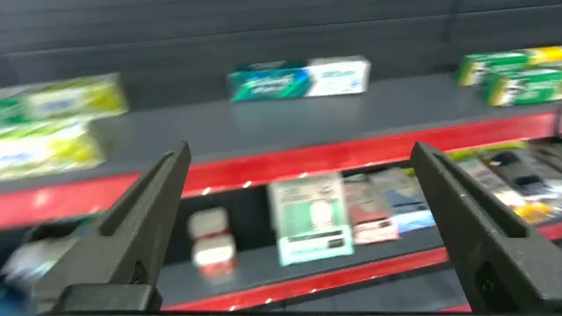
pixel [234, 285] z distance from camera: 67.8 centimeters.
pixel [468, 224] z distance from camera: 9.3 centimeters.
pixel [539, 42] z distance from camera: 65.1 centimeters.
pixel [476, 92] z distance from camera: 47.5 centimeters.
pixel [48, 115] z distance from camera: 42.5 centimeters.
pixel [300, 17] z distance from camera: 58.4 centimeters.
